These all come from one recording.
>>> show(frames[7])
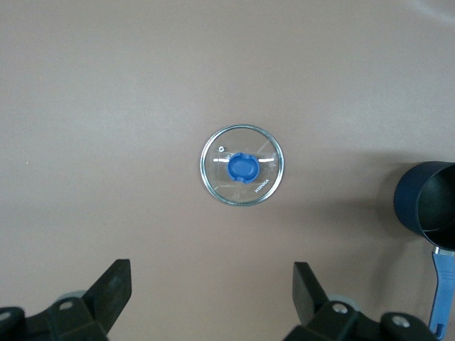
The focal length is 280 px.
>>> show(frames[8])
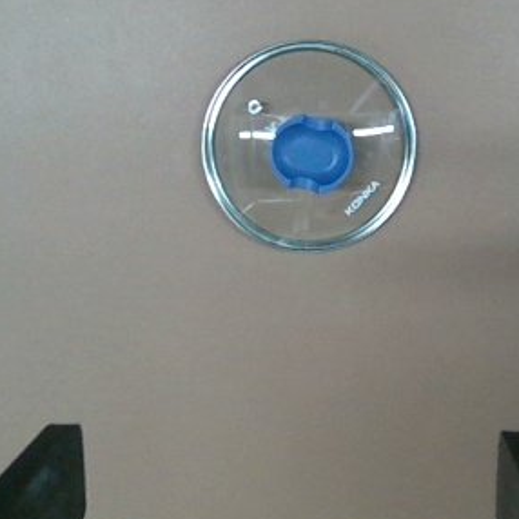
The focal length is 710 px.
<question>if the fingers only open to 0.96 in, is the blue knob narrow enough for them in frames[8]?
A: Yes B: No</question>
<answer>B</answer>
